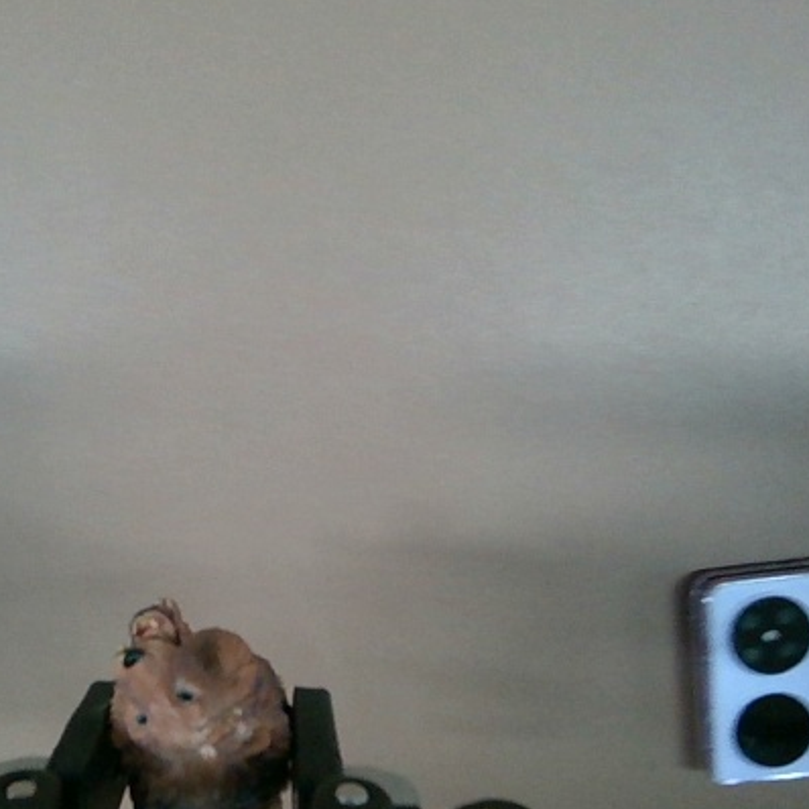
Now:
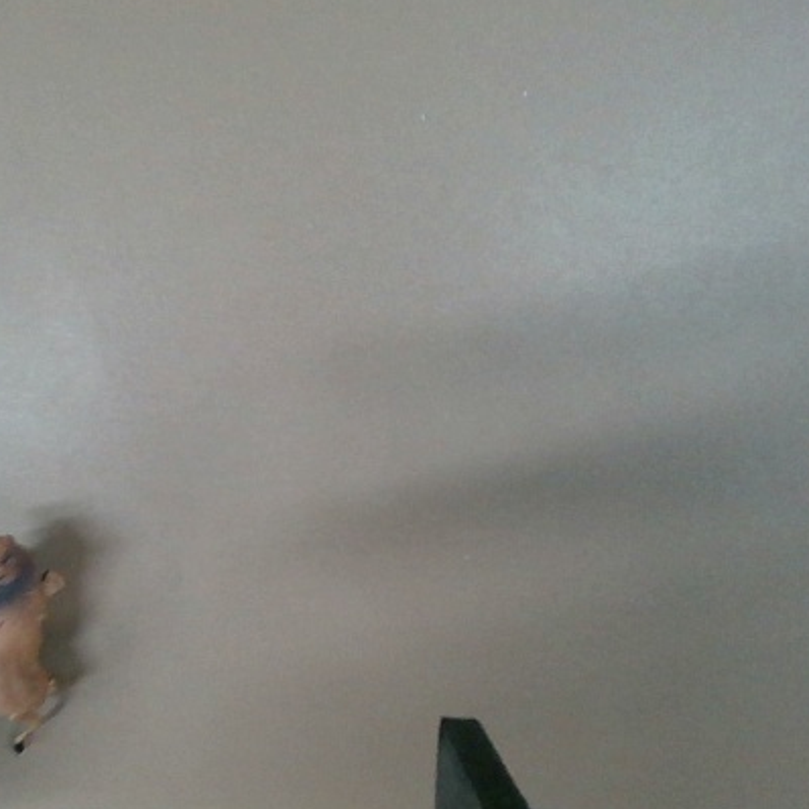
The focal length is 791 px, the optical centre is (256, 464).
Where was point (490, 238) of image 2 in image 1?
[8, 242]
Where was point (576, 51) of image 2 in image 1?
[145, 41]
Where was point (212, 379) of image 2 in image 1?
out of view
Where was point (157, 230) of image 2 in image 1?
out of view
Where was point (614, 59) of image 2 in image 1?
[189, 62]
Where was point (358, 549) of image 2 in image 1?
out of view
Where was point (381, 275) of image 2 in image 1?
out of view
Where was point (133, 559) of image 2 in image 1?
out of view
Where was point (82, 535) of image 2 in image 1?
out of view
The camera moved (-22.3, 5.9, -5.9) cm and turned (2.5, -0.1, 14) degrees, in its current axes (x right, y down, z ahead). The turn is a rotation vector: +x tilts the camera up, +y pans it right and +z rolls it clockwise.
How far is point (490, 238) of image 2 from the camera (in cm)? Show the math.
Same point in image 1: (8, 242)
Lens distortion: small
Corrected for the turn = (8, 242) rotated by (-2.5, 0.1, -14) degrees = (-30, 344)
Shift in x = -30 - 490 = -520 px
Pixels from centre = -30 - 256 = -286 px
Depth = (focal length * move right - pixels from centre * move ahead) / shift = (791 * (-22.3) - (-286) * (-5.9)) / (-520) = (-17639.3 - 1687.4) / (-520) = -19326.7 / (-520) = 37.2 cm
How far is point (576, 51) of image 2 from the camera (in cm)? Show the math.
Same point in image 1: (145, 41)
Lens distortion: small
Corrected for the turn = (145, 41) rotated by (-2.5, 0.1, -14) degrees = (56, 122)
Shift in x = 56 - 576 = -520 px
Pixels from centre = 56 - 256 = -200 px
Depth = (focal length * move right - pixels from centre * move ahead) / shift = (791 * (-22.3) - (-200) * (-5.9)) / (-520) = (-17639.3 - 1180) / (-520) = -18819.3 / (-520) = 36.2 cm
